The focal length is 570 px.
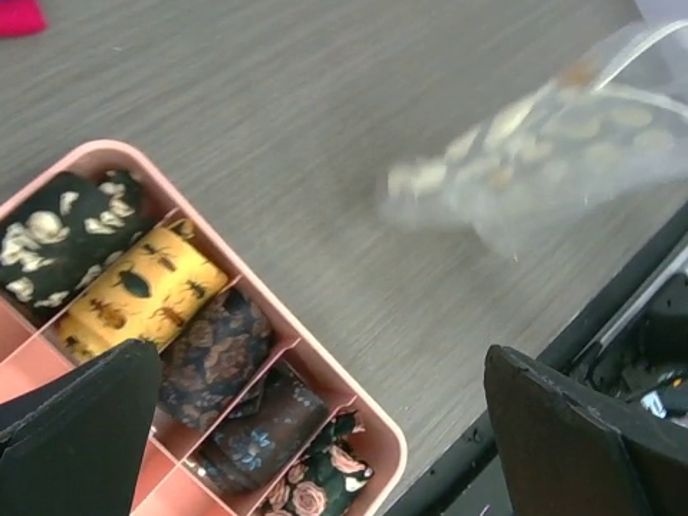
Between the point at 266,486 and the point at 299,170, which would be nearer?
the point at 266,486

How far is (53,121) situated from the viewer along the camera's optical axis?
407mm

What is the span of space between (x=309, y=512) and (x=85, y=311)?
192 millimetres

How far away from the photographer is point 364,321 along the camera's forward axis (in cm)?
49.3

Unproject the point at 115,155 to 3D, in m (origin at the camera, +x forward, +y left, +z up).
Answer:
(0.349, 0.142, 0.063)

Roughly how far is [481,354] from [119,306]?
1.146 ft

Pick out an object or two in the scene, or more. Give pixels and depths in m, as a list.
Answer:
- pink divided box [374,424]: 0.406 m

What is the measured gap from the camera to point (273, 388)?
1.234 feet

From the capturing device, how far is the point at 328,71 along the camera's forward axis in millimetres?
509

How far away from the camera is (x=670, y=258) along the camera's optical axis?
0.676 m

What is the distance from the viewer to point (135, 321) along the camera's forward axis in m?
0.324

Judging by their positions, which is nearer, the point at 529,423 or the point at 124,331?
the point at 529,423

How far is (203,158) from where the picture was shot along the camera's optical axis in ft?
1.478

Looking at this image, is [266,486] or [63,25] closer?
[266,486]

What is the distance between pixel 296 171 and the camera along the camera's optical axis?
0.483 metres

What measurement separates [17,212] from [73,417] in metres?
0.249

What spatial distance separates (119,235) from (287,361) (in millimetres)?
156

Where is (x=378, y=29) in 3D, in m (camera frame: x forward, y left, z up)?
(0.538, -0.032, 0.214)
